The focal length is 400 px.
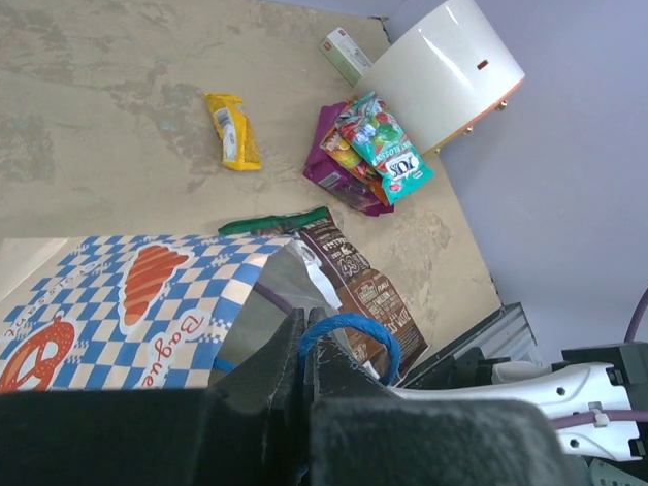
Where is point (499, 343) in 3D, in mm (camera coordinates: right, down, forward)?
(355, 202, 797)

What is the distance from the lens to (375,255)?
687 millimetres

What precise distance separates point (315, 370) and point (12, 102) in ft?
1.75

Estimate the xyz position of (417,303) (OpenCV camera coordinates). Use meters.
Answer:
(0.166, 0.108, 0.709)

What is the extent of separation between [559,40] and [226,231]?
0.67 m

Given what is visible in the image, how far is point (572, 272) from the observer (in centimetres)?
77.5

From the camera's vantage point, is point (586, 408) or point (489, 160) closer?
point (586, 408)

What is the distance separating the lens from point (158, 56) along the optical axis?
57.0 centimetres

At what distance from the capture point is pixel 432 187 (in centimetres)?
83.9

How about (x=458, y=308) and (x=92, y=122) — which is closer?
(x=92, y=122)

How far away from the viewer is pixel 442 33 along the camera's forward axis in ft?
1.93

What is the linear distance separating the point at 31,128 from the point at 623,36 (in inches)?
33.81

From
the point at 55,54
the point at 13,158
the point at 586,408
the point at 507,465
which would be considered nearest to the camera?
the point at 507,465

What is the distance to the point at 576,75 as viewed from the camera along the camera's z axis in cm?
69.9

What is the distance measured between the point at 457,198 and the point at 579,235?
0.26 m

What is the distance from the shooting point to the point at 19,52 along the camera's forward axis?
470 mm

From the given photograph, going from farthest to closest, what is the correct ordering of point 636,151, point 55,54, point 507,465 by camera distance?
point 636,151, point 55,54, point 507,465

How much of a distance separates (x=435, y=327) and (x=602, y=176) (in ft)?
1.31

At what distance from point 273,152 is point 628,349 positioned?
0.51 metres

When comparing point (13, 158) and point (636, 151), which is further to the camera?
point (636, 151)

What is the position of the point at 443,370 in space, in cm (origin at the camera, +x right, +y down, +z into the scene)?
(20.4, 21.9, 67.9)

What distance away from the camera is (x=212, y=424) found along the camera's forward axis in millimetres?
39

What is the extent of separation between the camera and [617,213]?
2.279 ft
